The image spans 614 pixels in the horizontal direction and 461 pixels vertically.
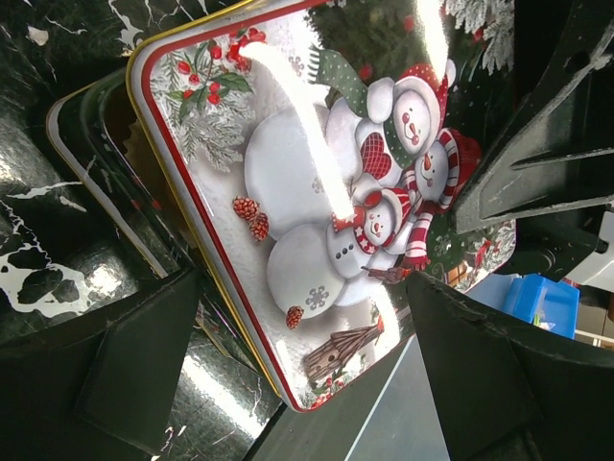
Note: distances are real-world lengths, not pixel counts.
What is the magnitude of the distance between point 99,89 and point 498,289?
0.732 metres

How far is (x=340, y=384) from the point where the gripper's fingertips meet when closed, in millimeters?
58

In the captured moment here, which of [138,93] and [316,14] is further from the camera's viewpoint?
[316,14]

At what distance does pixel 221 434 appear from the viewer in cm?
23.7

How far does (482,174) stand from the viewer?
16.0 centimetres

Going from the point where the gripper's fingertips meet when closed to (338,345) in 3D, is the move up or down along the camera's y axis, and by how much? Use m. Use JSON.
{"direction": "down", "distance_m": 0.030}

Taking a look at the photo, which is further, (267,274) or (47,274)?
(47,274)

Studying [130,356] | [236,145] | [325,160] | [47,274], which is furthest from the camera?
[47,274]

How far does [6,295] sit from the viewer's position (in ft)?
0.474

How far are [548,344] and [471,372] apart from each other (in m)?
0.021

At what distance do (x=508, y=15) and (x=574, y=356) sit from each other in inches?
6.42

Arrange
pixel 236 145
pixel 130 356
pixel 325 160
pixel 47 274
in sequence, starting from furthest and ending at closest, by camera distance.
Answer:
pixel 47 274 → pixel 325 160 → pixel 236 145 → pixel 130 356

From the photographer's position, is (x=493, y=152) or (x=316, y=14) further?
(x=493, y=152)

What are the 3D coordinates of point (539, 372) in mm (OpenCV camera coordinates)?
(42, 25, 68)

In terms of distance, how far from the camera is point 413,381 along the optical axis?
450mm

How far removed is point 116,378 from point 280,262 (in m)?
0.064

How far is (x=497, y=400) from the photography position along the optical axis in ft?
0.269

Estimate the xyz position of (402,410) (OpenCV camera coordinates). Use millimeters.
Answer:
(111, 209, 440)

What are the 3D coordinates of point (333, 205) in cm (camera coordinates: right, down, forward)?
(0.9, -1.1, 14.1)

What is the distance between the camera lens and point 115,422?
8.5 centimetres

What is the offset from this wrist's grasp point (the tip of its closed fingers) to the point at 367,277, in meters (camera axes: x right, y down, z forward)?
(0.028, -0.001, 0.013)

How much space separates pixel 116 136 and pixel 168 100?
0.090 feet

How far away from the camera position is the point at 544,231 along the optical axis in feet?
1.063

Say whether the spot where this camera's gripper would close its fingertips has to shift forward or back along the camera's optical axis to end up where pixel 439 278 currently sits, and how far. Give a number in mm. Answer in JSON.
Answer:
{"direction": "forward", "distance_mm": 44}

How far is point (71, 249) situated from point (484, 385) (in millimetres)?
163

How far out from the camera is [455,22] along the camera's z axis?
153 mm

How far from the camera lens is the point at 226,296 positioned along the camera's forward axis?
130 mm
